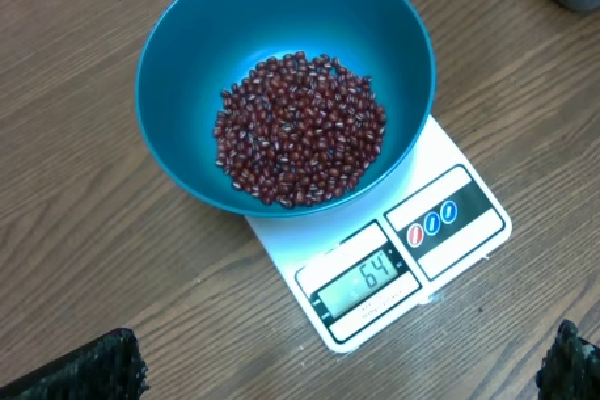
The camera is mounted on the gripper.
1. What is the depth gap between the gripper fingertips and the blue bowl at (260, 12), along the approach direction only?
Only counting the approach direction, the blue bowl at (260, 12) is forward of the fingertip plane by 24.4 centimetres.
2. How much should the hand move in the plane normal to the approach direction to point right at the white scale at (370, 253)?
Aligning the claw with the white scale at (370, 253) in the gripper's frame takes 1.4 centimetres right and 8.6 centimetres down.
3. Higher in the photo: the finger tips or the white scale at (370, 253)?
The white scale at (370, 253) is higher in the photo.
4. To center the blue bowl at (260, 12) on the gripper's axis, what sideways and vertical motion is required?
The planar move that aligns the end effector with the blue bowl at (260, 12) is 6.1 centimetres left and 6.2 centimetres up.
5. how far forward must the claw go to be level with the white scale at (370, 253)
In the gripper's forward direction, the gap from the tips to the white scale at (370, 253) measures 17.5 centimetres.
